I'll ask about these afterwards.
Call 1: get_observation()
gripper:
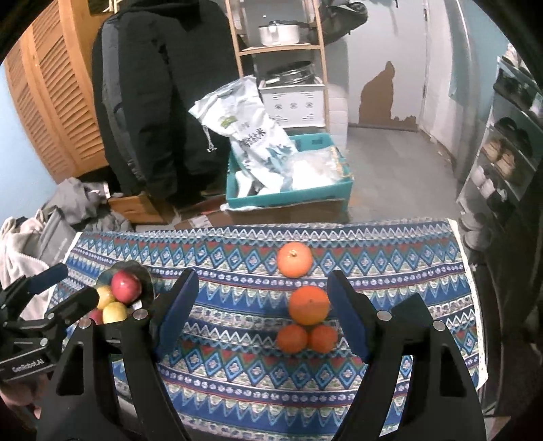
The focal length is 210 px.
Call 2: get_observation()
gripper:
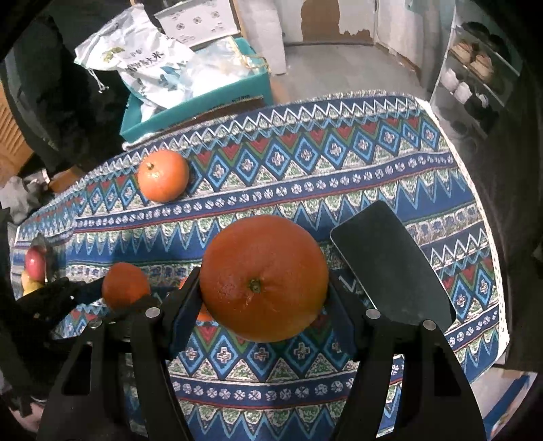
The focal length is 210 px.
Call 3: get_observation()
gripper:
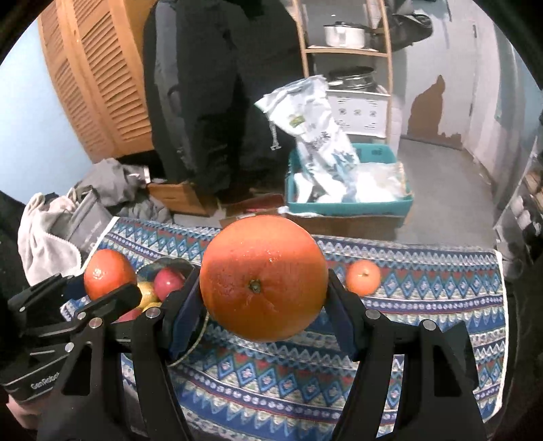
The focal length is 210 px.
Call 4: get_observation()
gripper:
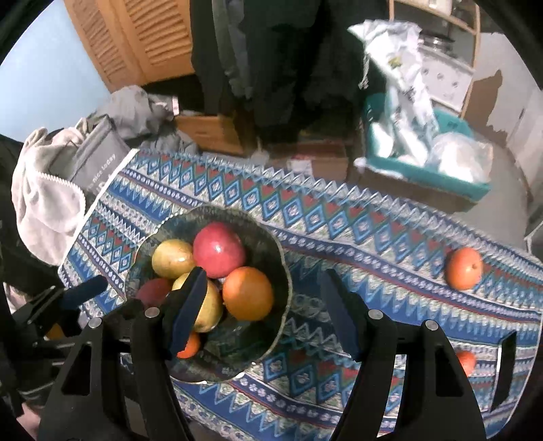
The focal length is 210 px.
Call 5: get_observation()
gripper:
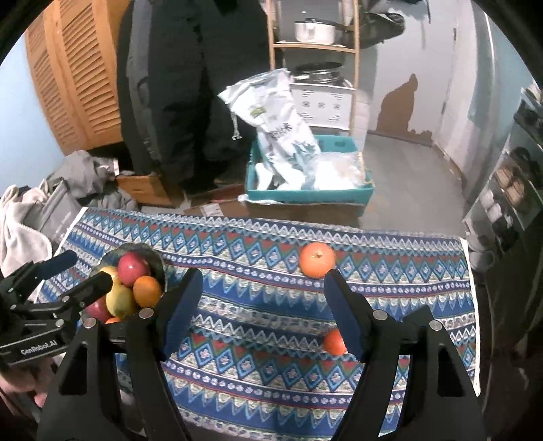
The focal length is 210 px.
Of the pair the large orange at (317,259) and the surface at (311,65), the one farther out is the surface at (311,65).
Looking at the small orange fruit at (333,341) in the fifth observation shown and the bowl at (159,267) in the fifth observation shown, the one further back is the bowl.
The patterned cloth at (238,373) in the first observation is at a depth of 26.7 centimetres.
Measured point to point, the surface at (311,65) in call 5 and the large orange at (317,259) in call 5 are 78.7 centimetres apart.
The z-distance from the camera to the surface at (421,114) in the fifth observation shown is 113.9 centimetres.
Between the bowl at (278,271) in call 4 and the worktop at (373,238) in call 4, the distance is 13.6 centimetres.
